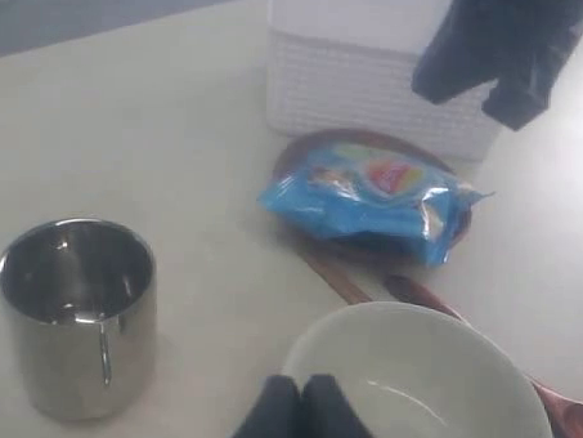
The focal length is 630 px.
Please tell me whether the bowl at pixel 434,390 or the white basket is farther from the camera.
The white basket
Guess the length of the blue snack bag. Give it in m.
0.127 m
